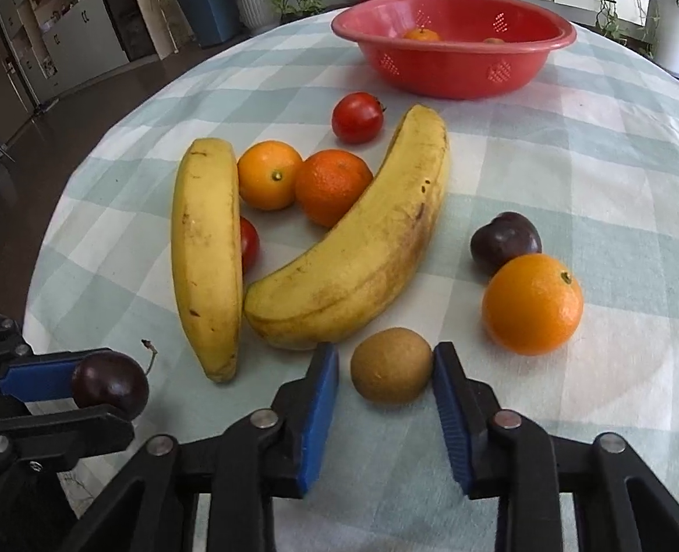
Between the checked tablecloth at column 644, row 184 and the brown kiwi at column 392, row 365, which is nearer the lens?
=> The brown kiwi
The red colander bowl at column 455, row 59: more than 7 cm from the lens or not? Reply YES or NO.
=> YES
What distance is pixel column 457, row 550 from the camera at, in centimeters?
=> 8.6 cm
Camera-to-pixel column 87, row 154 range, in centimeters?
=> 162.7 cm
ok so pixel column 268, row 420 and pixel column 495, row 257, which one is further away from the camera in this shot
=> Pixel column 495, row 257
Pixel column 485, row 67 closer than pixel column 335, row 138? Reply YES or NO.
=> YES
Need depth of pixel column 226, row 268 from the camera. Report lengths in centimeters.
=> 12.4 cm
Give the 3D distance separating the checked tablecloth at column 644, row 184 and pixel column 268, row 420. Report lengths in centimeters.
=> 23.1 cm
